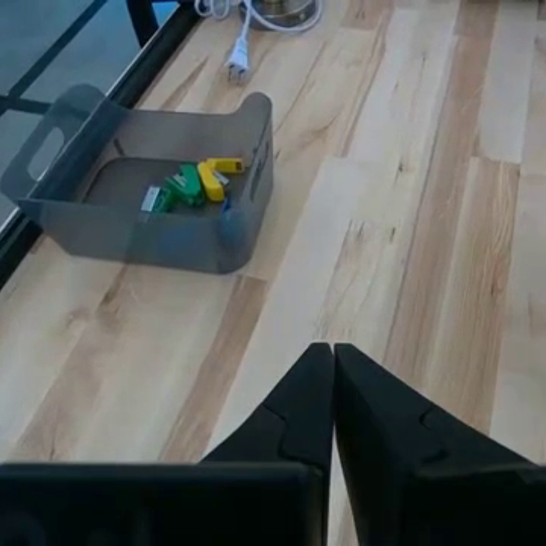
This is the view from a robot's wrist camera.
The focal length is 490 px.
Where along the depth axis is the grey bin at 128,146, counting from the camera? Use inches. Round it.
about 19 inches
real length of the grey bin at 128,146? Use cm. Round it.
about 21 centimeters
